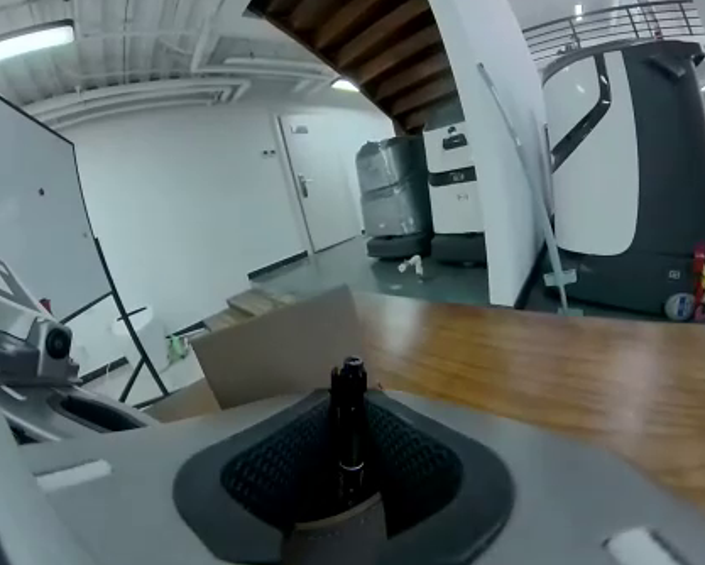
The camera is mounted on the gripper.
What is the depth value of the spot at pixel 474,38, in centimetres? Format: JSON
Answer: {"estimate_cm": 62.0}
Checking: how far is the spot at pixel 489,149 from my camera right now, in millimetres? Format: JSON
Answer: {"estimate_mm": 747}
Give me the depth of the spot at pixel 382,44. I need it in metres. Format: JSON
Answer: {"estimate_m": 1.614}
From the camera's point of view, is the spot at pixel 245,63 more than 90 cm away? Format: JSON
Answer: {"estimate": true}
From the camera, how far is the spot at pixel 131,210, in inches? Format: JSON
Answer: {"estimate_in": 79.1}
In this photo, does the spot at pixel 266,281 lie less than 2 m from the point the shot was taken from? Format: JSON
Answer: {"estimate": false}
